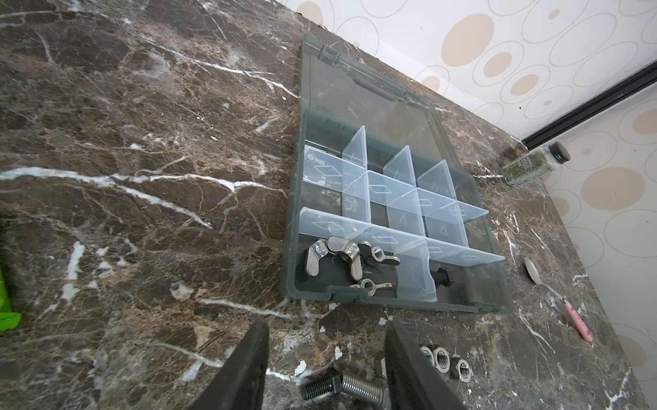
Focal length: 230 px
> If the camera image were accidentally flipped horizontally once, which side of the gripper would the black screw at 440,277 be on, right or left?
Left
> Turned upside down by a half turn, would the image show the black screw at 440,277 in its right half?
No
